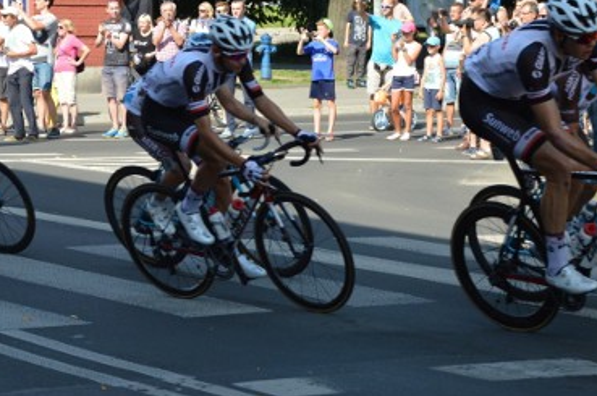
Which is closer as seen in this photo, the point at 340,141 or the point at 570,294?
the point at 570,294

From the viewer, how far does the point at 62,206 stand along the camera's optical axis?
615 inches

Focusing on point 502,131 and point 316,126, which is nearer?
point 502,131

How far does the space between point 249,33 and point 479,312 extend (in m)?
2.05

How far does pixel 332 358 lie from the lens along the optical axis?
885 centimetres

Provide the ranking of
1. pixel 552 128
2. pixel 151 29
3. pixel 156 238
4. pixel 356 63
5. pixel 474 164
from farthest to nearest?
pixel 356 63 > pixel 151 29 > pixel 474 164 > pixel 156 238 > pixel 552 128

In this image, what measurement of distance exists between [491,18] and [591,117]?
4.87m

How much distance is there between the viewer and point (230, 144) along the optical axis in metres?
10.7

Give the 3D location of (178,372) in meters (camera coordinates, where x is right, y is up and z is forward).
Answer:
(-0.56, -0.82, 8.44)

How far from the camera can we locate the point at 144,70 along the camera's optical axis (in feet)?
75.6

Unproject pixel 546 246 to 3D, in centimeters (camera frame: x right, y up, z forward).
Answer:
(128, -25, 942)

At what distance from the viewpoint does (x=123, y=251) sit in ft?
41.7

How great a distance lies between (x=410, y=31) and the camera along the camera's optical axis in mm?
23097

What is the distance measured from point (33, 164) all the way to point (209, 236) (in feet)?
31.0

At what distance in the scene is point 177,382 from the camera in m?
8.20

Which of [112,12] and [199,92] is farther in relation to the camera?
[112,12]

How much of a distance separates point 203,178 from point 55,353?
2003mm

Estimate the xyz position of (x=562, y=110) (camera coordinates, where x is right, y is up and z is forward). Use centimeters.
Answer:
(149, 49, 1028)

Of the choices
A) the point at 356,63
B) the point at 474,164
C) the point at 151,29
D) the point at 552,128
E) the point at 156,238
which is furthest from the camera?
the point at 356,63

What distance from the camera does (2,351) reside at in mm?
8912

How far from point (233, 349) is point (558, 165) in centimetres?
191

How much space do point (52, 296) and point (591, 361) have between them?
3.38 m

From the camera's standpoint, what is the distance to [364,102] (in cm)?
3147
